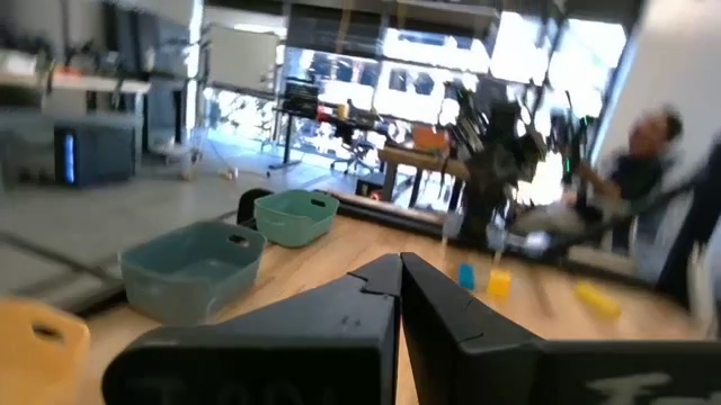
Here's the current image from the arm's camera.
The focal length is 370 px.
How much do the fingers need to go left or right to get in line with the blue bin at 188,270? Reply in plain English.
Taken left-right from the claw, the blue bin at 188,270 is located 23.6 centimetres left.
Which way must you shift to be aligned with the orange bin at 43,333: left or right? Reply in plain English.
The side of the gripper that the orange bin at 43,333 is on is the left.
Moving forward 28 centimetres along where it's aimed, does the hand stay short of the orange bin at 43,333?
no
How far ahead, along the approach direction, is the blue bin at 188,270 from the gripper fingers? Reply in plain English.
In the gripper's forward direction, the gap from the tips to the blue bin at 188,270 measures 31.1 centimetres.
To have my jaws aim straight at the blue bin at 188,270, which way in my camera view: up or down? Reply in plain English.
For the jaws to point directly at the blue bin at 188,270, the camera frame direction is down.
